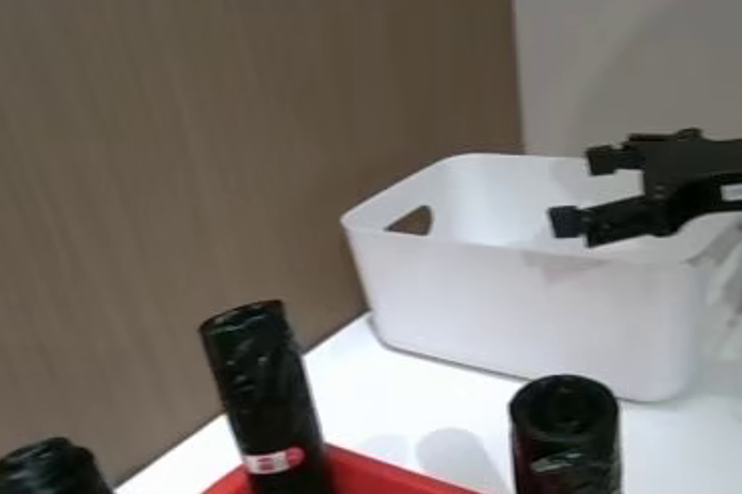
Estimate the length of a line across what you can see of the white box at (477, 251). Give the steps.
Actual span ≈ 29.7 cm
Edge pixels: (341, 221), (719, 305)
Apparent span = √((719 − 341)² + (305 − 221)²) = 387 px
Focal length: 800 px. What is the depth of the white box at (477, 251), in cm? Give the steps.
Depth = focal length × actual span / apparent span = 800 × 29.7 / 387 = 61.4 cm
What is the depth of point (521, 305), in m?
0.572
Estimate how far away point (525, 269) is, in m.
0.551
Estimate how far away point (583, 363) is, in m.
0.570
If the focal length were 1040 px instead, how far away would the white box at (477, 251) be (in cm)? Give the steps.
Depth = focal length × actual span / apparent span = 1040 × 29.7 / 387 = 79.8 cm
